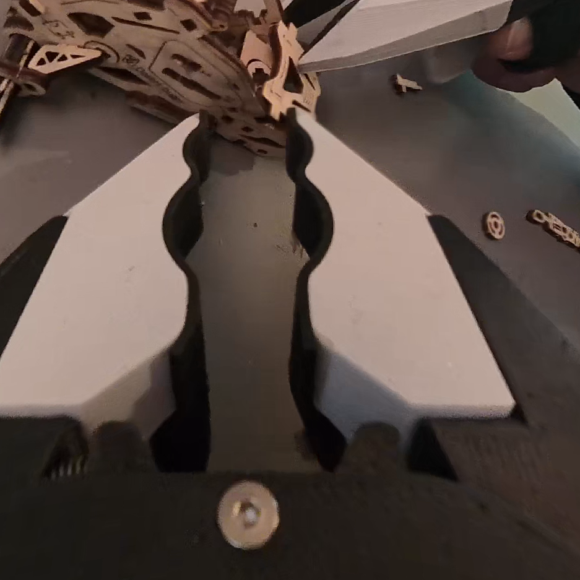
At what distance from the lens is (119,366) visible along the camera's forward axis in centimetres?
7.0

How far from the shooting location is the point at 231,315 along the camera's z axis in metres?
0.162

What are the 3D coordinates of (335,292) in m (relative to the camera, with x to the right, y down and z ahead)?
(0.007, 0.000, 0.081)

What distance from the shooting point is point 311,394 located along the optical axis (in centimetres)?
8.0

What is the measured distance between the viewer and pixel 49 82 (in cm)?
11.9

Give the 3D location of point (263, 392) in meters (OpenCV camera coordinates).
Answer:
(-0.009, 0.030, 0.168)

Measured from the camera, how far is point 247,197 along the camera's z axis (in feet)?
0.552

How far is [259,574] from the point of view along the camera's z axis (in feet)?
0.173

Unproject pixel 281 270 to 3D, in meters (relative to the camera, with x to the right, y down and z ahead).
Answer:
(-0.004, -0.008, 0.175)

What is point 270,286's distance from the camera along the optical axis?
172mm

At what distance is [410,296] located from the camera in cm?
8.2

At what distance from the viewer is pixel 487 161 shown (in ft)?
0.832
